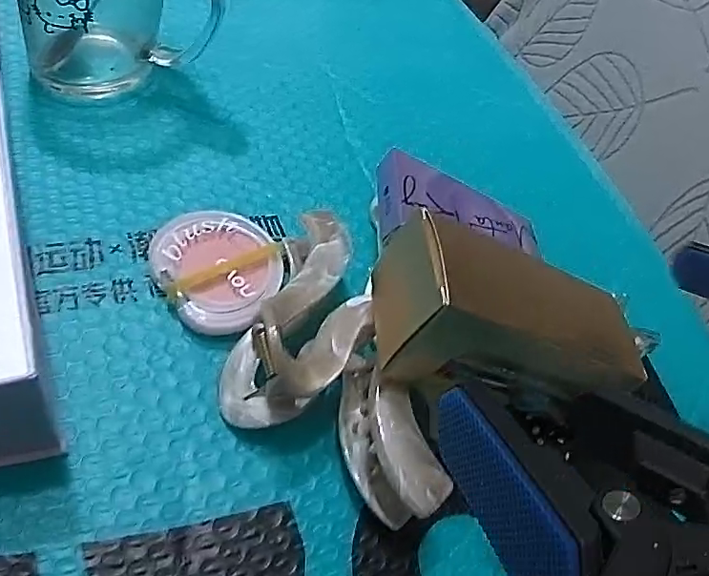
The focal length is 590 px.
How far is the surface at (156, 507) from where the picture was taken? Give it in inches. Roughly 6.9 in.
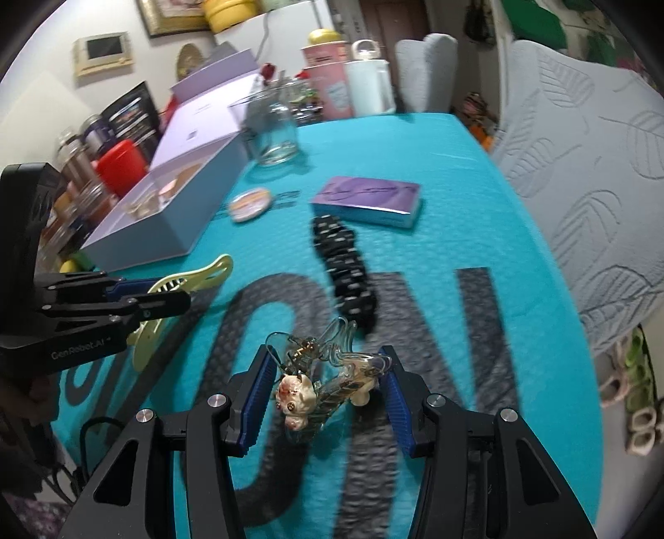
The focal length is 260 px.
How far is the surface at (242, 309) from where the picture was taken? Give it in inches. Roughly 6.9 in.
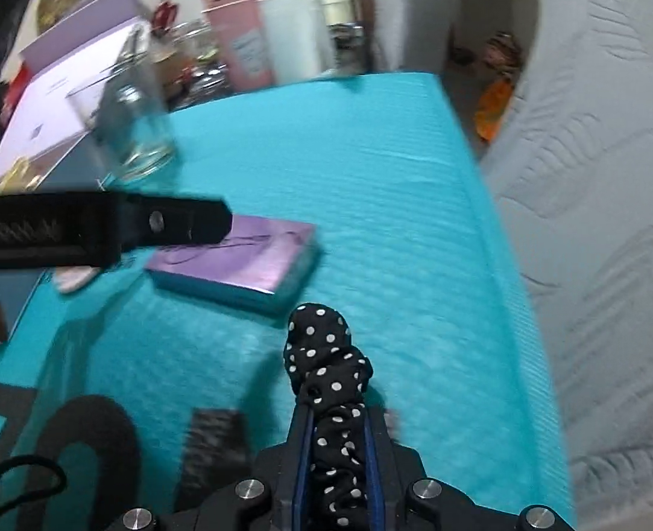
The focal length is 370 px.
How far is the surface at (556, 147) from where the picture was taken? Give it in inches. Roughly 10.1 in.
